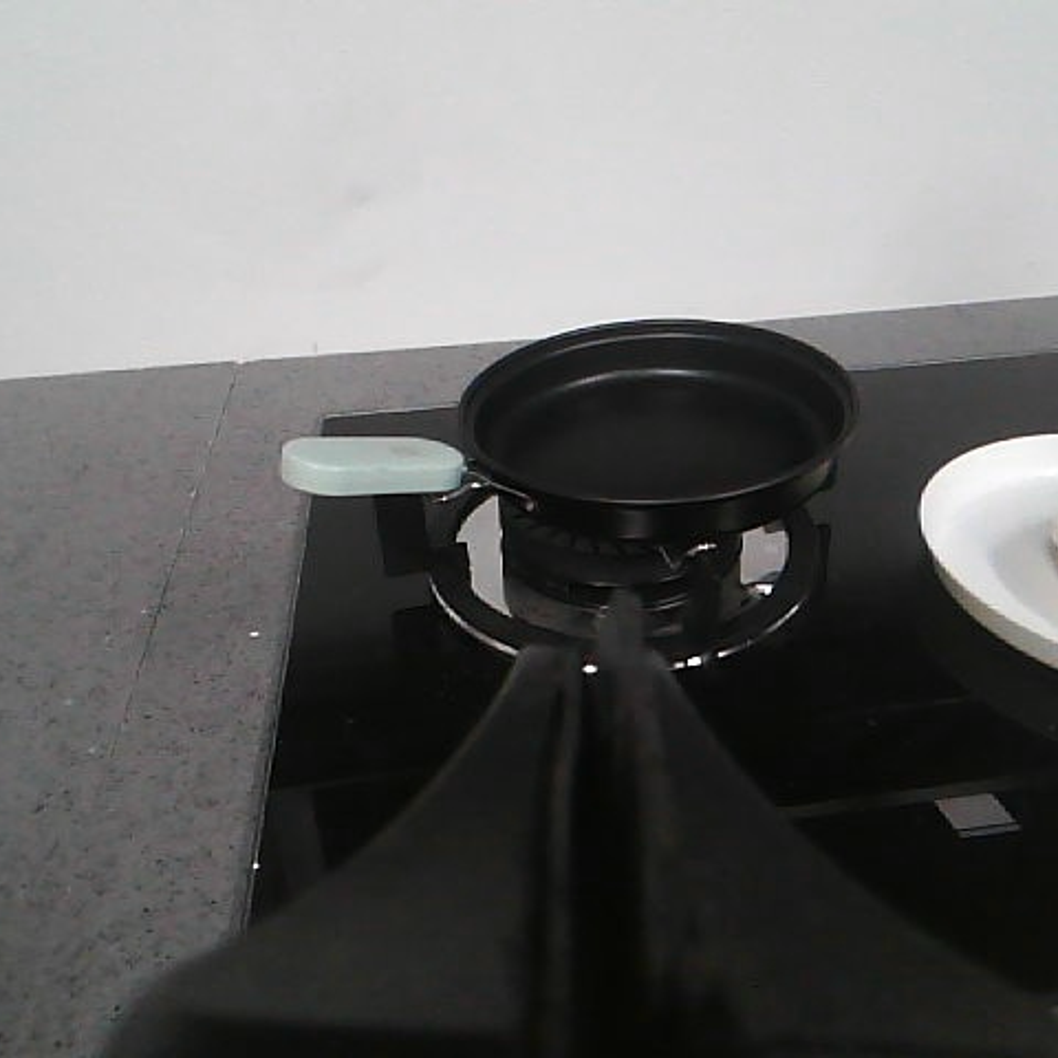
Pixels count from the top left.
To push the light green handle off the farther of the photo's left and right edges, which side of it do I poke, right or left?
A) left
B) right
A) left
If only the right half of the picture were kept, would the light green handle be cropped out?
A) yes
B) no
A) yes
